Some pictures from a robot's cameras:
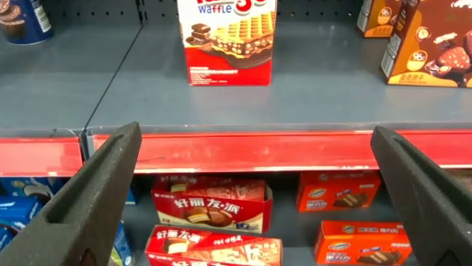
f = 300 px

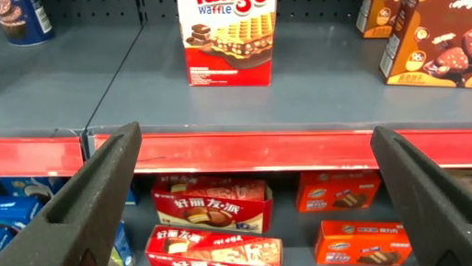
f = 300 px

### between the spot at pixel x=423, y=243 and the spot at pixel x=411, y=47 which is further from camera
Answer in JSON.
{"result": "spot at pixel x=411, y=47"}

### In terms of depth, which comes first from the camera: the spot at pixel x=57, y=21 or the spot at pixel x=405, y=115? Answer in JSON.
{"result": "spot at pixel x=405, y=115"}

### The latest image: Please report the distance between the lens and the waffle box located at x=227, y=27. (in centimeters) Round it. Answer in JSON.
{"result_cm": 35}

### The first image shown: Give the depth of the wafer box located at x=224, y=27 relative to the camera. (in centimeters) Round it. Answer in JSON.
{"result_cm": 35}

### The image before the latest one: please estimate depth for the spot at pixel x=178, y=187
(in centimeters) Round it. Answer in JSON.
{"result_cm": 62}

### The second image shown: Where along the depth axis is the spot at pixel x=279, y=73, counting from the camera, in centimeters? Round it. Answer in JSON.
{"result_cm": 41}

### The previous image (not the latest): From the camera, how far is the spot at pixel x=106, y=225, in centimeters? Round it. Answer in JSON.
{"result_cm": 9}

